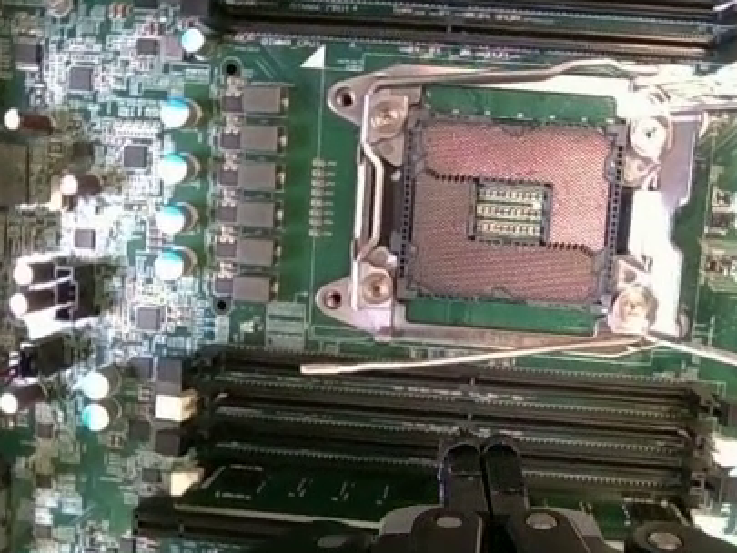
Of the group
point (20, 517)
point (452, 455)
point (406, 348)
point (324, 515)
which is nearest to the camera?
point (452, 455)

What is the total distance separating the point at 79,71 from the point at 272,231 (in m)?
0.071

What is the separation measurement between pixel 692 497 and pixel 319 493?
0.328ft

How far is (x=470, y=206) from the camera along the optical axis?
0.641 feet

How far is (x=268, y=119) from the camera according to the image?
20.0 cm

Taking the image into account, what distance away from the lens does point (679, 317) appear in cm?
17.8

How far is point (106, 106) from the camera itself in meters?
0.207

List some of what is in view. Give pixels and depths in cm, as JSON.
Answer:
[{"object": "empty CPU socket", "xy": [512, 202], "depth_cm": 19.4}, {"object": "slot rows", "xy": [448, 402], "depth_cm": 20.2}]

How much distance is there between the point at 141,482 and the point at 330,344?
72 millimetres

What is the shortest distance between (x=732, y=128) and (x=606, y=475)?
4.01 inches

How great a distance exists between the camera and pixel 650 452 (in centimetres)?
19.5

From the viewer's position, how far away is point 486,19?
0.188 m

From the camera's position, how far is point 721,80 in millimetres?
181

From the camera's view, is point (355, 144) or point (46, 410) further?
point (46, 410)

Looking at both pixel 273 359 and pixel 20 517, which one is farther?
pixel 20 517

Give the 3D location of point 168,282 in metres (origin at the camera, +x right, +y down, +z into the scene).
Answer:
(-0.057, 0.002, 0.211)

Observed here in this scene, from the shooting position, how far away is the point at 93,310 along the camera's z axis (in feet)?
0.700

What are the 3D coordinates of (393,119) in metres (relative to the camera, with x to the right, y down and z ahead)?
(0.007, -0.042, 0.190)
